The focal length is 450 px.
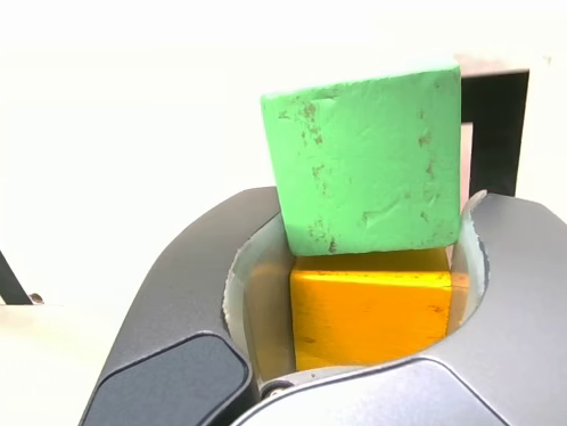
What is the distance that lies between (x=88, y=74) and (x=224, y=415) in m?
0.173

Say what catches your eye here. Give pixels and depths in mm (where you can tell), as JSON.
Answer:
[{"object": "green cube", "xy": [371, 158], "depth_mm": 90}, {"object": "yellow cube", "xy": [371, 306]}]

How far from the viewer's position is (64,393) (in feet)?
1.038

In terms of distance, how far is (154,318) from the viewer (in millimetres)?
78

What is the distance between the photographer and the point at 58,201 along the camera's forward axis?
229 millimetres

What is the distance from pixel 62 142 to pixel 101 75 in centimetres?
4.2

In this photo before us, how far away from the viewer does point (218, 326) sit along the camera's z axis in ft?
0.245

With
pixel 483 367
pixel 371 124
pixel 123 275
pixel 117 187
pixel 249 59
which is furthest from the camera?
pixel 123 275

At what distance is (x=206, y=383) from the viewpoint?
0.066 m

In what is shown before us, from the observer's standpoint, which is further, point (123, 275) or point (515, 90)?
point (123, 275)

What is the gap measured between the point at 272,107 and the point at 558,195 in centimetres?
14.5

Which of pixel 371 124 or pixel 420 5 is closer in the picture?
pixel 371 124

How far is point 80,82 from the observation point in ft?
0.637

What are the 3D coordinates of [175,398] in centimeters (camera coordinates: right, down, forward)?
(-1.6, 2.7, 6.4)

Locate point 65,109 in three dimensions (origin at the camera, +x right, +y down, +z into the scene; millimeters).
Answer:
(-97, -46, 202)

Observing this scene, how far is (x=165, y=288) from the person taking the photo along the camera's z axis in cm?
8.4

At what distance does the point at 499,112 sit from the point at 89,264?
21.6 centimetres

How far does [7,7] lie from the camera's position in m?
0.185
